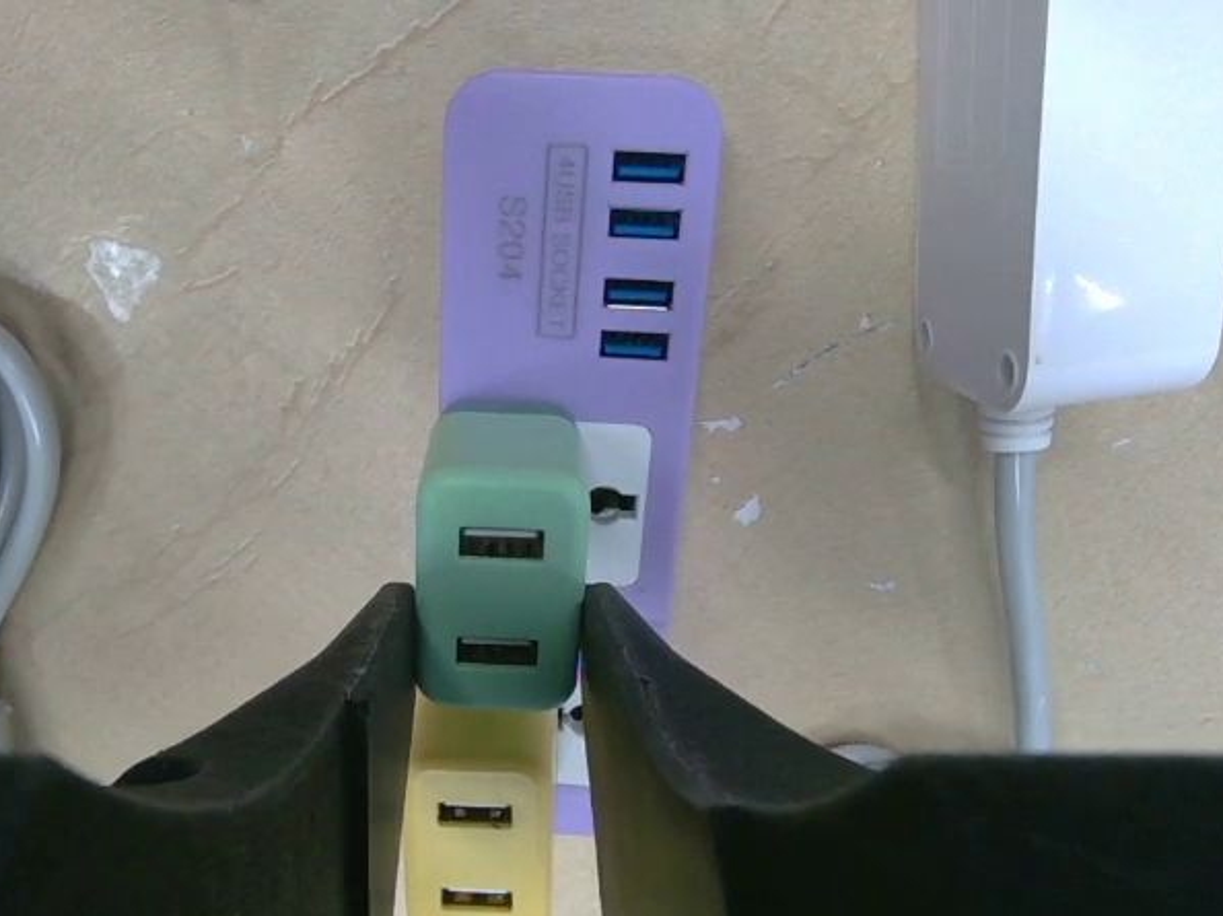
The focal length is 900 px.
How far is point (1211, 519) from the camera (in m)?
0.199
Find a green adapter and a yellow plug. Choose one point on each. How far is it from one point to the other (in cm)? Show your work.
Green adapter: pixel (501, 513), depth ≈ 13.1 cm
Yellow plug: pixel (476, 828), depth ≈ 14.9 cm
Difference in the image plane ≈ 5.3 cm
Depth difference = 14.9 − 13.1 = 1.8 cm
Straight-line distance = √(difference in the image plane² + depth difference²) = √(5.3² + 1.8²) = 5.6 cm
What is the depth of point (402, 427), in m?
0.206
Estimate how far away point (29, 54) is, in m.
0.185
